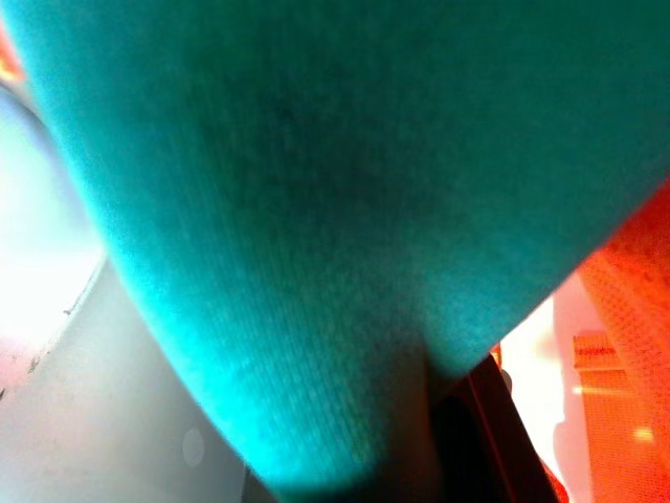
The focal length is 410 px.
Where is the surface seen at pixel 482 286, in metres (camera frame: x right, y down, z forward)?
(0.023, 0.005, 0.062)

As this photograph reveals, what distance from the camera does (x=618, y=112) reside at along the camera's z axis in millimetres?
61

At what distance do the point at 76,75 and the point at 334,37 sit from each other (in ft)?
0.103

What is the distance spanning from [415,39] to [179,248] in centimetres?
4.1

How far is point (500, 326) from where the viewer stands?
2.53 inches

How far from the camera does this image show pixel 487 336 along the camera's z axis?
6.4 centimetres

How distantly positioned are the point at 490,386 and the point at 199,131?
5.6 cm

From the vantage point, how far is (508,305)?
0.208 feet

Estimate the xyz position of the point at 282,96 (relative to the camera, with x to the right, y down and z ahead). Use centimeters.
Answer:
(-0.6, -1.9, 5.2)

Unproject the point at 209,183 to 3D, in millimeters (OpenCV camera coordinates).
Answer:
(-15, -9, 53)

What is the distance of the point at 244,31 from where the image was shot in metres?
0.047

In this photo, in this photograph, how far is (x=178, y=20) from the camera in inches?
1.80

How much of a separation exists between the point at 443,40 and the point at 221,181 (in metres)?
0.034

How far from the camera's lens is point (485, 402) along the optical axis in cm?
6.2

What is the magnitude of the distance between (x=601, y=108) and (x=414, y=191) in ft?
0.101

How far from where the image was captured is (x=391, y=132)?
56 mm

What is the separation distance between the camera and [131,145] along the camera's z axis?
5.2 cm

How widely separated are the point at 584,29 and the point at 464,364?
0.050 meters
